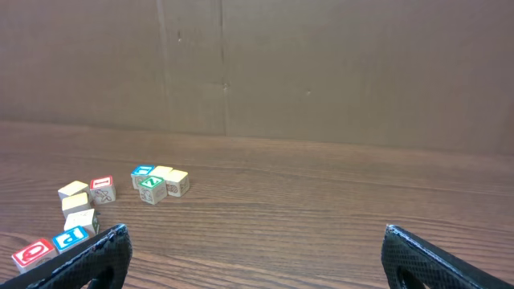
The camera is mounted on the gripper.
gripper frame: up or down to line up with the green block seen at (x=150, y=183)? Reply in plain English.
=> In the tool frame, the vertical direction toward the green block seen at (x=150, y=183) is down.
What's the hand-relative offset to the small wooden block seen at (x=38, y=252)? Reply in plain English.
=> Move the gripper 238 millimeters to the left, 155 millimeters down and 134 millimeters forward.
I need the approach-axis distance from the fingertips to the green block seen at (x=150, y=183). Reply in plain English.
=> About 267 millimeters along the axis.
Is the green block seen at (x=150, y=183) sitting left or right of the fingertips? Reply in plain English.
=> The green block seen at (x=150, y=183)? left.
